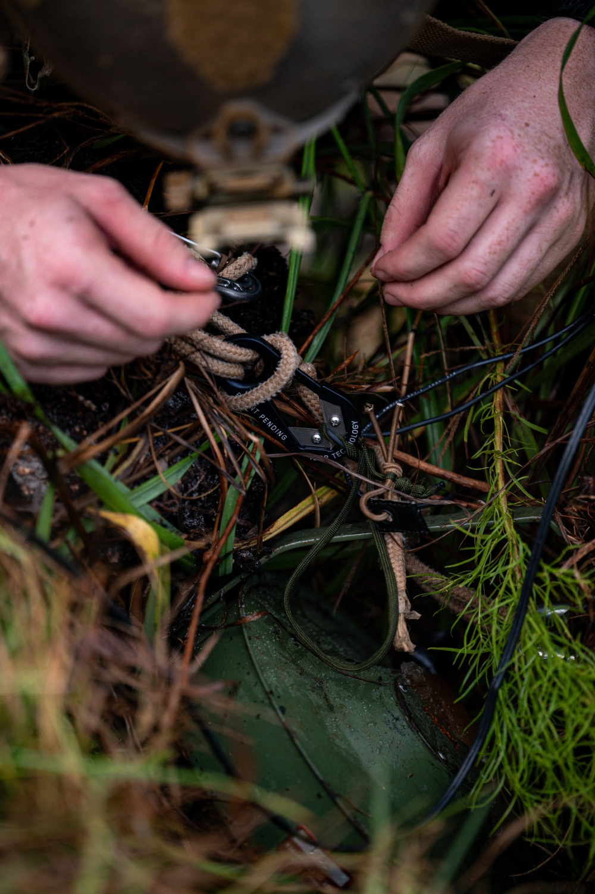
Seen from the camera, the black cable @ column 474, row 400 lies at a depth of 0.325 m.
Seen from the camera, the green paracord cord @ column 379, row 545 lies at a depth of 0.311 m.
Seen from the camera, the thin black wire @ column 498, row 357 lies at a depth of 0.337 m.
Seen from the camera, the black clip @ column 278, row 426 lies at a depth of 0.313 m.
Seen from the camera, the knotted tan rope @ column 394, row 548 lies at a depth of 0.318 m.
Seen from the camera, the green grass blade @ column 295, row 252 lies at a depth of 0.341 m.
The estimated depth of the point at column 547, row 172 from the camera is 0.287 m.
